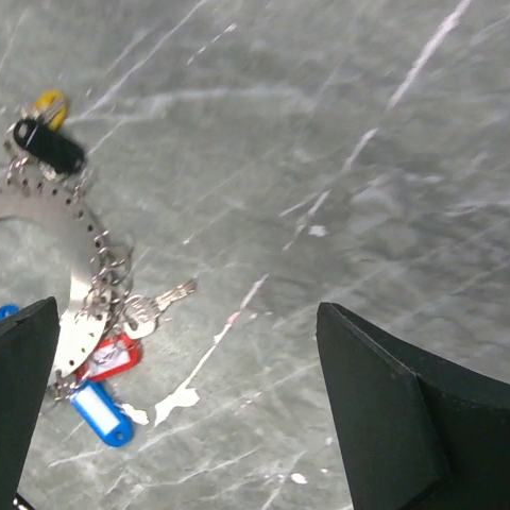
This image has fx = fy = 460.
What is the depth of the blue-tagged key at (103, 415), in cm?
28.5
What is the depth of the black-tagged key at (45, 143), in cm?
29.0
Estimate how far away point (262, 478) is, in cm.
26.9
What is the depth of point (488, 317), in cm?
24.0
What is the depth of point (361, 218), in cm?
25.3
